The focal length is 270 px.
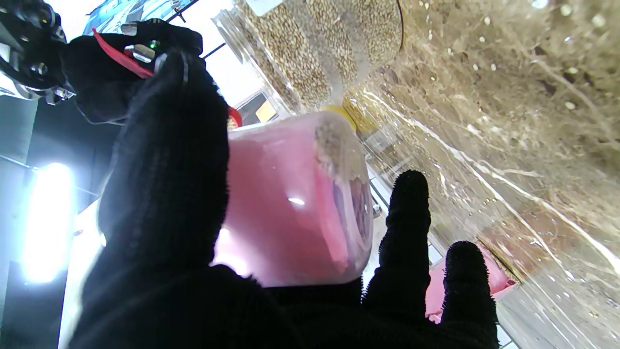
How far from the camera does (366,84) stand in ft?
0.87

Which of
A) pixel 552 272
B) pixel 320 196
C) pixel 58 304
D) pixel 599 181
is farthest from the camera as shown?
pixel 58 304

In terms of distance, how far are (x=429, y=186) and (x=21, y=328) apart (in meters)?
2.56

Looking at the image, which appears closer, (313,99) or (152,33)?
(313,99)

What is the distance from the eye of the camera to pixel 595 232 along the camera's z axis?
0.392ft

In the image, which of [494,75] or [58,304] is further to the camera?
[58,304]

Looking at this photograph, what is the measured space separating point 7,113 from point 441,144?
10.657 ft

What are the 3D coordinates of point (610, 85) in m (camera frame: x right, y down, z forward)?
(0.089, -0.028, 0.077)

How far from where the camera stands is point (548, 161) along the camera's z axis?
11.9 centimetres

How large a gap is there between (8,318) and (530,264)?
103.08 inches

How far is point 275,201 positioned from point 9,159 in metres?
2.89

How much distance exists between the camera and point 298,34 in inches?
4.92

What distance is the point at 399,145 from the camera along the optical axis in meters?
0.30

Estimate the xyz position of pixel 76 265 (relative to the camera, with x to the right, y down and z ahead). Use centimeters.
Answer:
(-79.9, 29.3, 88.1)

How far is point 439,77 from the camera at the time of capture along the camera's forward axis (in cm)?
15.4

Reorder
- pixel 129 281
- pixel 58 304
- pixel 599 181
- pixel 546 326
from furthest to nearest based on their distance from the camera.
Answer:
pixel 58 304 > pixel 546 326 > pixel 599 181 > pixel 129 281

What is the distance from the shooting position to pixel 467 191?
0.22 m

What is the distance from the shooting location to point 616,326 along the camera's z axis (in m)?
0.15

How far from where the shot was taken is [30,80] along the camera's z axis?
19.8cm

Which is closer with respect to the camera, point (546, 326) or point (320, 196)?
point (320, 196)

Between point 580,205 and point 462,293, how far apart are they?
0.07 m

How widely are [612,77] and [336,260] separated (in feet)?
0.32

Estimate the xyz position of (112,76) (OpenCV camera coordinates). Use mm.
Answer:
(-147, -75, 191)
